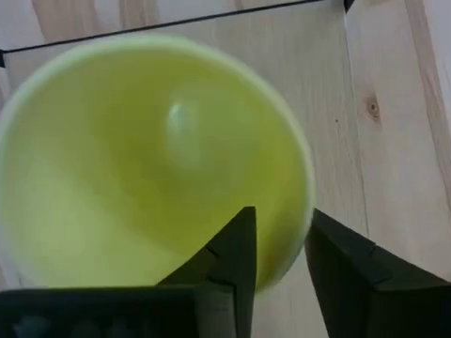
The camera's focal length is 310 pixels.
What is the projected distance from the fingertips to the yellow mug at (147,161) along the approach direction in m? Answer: 0.037
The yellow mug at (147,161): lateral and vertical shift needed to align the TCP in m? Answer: left by 0.062 / up by 0.009
